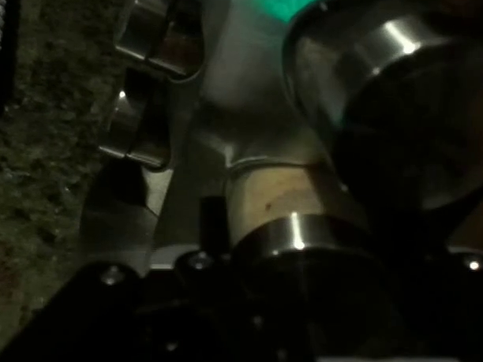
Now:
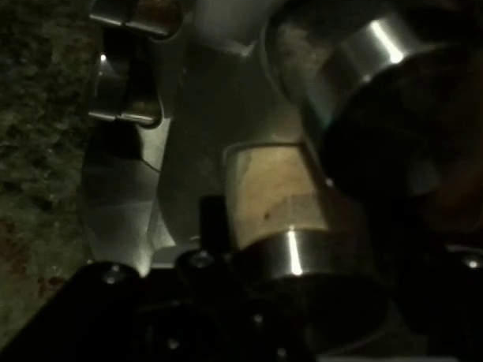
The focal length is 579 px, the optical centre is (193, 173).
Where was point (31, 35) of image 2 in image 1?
[78, 86]
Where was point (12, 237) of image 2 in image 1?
[7, 261]
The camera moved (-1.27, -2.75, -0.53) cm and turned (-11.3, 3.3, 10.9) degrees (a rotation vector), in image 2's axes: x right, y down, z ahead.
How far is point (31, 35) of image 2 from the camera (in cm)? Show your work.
Match in image 1: (78, 86)
Lens distortion: small
Without the rotation = (78, 86) rotated by (11.3, -3.3, -10.9) degrees = (10, -9)
Shift in y = -9 − 35 = -44 px
Pixels from centre = -9 − 173 = -182 px
Depth = (focal length × move down − pixels from centre × move ahead) / shift = (579 × (-2.75) − (-182) × (-0.53)) / (-44) = (-1592.25 − 96.46) / (-44) = -1688.71 / (-44) = 38.4 cm
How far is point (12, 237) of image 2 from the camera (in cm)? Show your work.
Match in image 1: (7, 261)
Lens distortion: small
Without the rotation = (7, 261) rotated by (11.3, -3.3, -10.9) degrees = (-18, 184)
Shift in y = 184 − 237 = -53 px
Pixels from centre = 184 − 173 = 11 px
Depth = (focal length × move down − pixels from centre × move ahead) / shift = (579 × (-2.75) − 11 × (-0.53)) / (-53) = (-1592.25 − (-5.83)) / (-53) = -1586.42 / (-53) = 29.9 cm
